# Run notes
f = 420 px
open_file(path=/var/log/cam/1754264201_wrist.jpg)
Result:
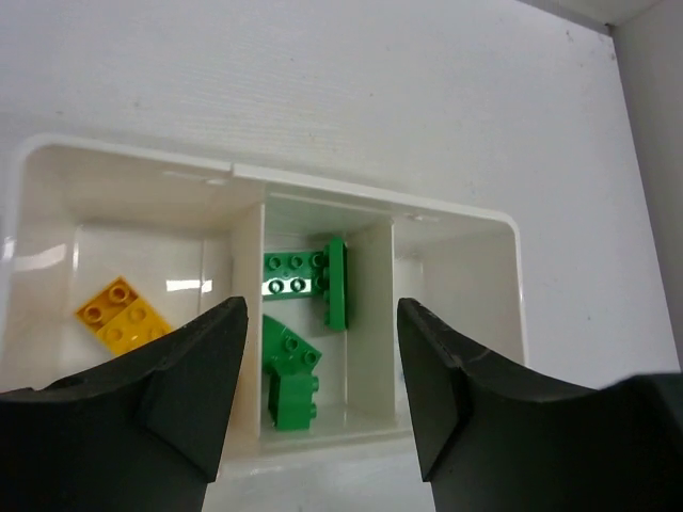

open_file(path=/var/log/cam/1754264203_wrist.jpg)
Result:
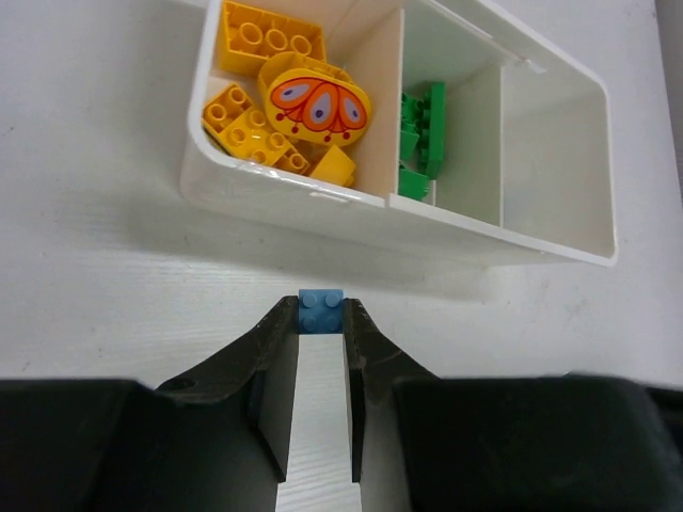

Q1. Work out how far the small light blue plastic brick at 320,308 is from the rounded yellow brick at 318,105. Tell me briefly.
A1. ~13.3 centimetres

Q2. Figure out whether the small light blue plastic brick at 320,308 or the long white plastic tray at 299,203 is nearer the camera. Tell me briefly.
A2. The small light blue plastic brick, it seems.

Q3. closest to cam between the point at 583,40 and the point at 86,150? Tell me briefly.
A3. Going with the point at 86,150.

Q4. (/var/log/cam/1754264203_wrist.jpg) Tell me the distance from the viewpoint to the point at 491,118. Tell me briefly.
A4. It's about 28.2 centimetres away.

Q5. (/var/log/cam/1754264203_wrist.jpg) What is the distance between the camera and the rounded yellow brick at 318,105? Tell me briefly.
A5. Approximately 23.2 centimetres.

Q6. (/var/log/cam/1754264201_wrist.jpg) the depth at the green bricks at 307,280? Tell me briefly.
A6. The depth is 29.4 centimetres.

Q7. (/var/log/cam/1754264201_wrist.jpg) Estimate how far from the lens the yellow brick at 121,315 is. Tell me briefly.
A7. Maybe 23.1 centimetres.

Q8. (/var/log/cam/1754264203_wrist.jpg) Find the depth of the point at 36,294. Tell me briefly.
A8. It's roughly 19.0 centimetres from the lens.

